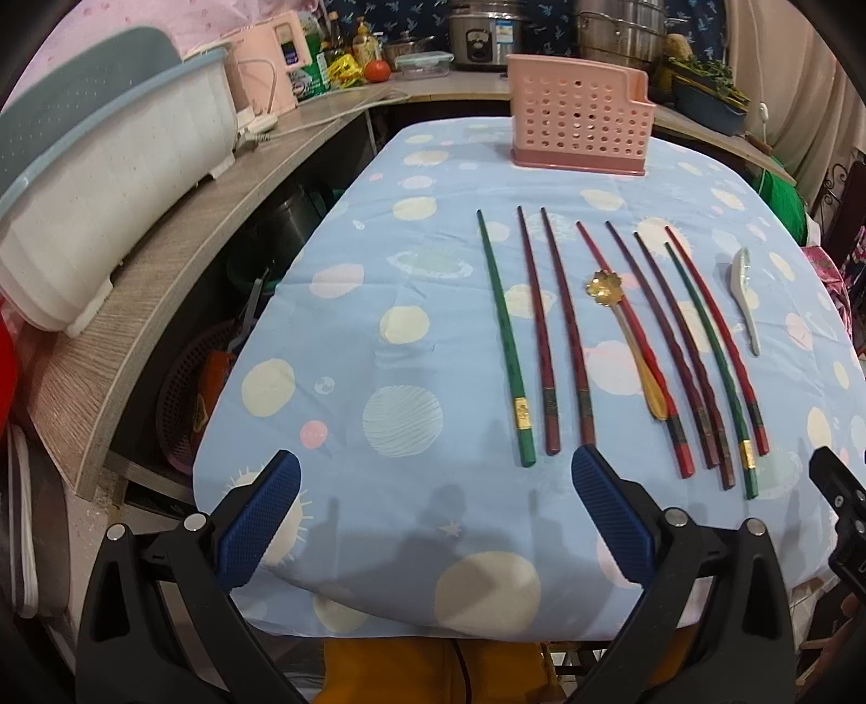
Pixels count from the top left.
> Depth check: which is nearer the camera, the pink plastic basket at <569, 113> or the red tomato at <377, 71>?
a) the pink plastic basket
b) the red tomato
a)
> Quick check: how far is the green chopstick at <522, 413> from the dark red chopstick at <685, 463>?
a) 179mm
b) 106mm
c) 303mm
b)
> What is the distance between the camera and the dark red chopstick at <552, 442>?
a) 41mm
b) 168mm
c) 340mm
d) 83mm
b)
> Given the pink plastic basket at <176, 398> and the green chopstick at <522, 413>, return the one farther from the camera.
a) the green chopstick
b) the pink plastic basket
b)
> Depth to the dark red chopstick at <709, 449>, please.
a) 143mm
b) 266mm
a)
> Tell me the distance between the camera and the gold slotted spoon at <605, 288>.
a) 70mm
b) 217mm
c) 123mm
b)
